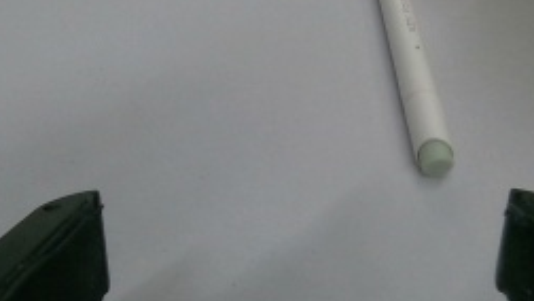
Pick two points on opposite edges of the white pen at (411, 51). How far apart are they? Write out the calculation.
True size ≈ 1.2 cm
Edges: (390, 57), (423, 49)
Size in the image = sqrt((423 - 390)^2 + (57 - 49)^2) = 34 px
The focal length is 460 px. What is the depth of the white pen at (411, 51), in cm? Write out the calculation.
Distance from the camera = focal length * true size / size in the image = 460 * 1.2 / 34 = 16.2 cm
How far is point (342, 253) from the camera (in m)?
0.138
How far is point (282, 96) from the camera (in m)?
0.170
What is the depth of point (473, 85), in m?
0.186
